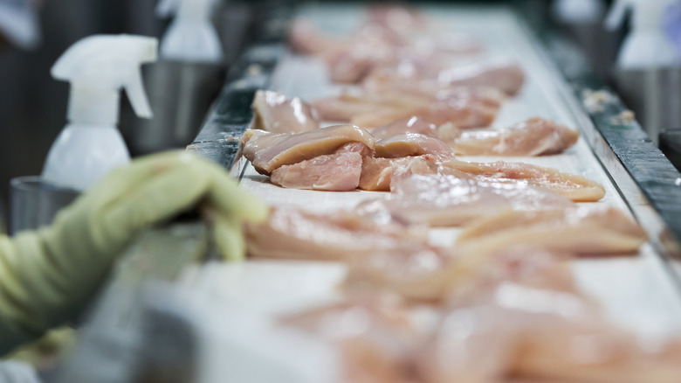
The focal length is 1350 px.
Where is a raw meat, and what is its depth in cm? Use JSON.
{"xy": [480, 173], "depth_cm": 113.7}
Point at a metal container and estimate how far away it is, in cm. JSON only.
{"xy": [172, 105], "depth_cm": 173.8}
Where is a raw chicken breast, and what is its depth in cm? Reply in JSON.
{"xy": [457, 200], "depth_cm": 103.5}
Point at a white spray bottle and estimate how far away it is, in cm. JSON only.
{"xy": [98, 107], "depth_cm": 109.6}
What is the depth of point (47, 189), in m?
1.047
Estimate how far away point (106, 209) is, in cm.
92.1
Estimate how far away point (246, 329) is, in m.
0.787
